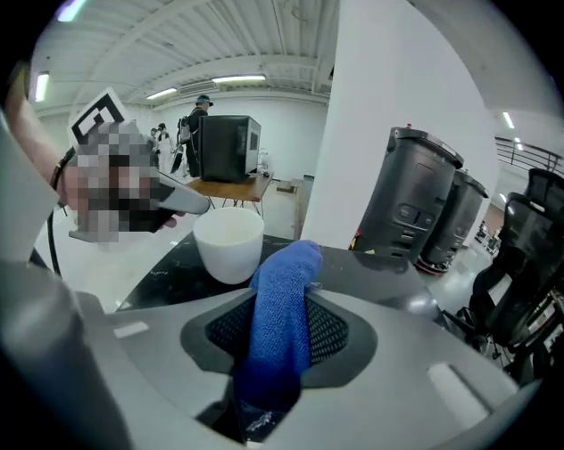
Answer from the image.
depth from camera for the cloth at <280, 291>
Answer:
81 millimetres
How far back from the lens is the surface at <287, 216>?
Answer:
2292 millimetres
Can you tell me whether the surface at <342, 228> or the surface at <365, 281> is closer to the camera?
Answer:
the surface at <365, 281>
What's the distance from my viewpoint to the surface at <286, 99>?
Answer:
2860 millimetres
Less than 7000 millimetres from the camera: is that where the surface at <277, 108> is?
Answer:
yes
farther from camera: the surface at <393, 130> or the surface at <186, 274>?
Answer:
the surface at <393, 130>
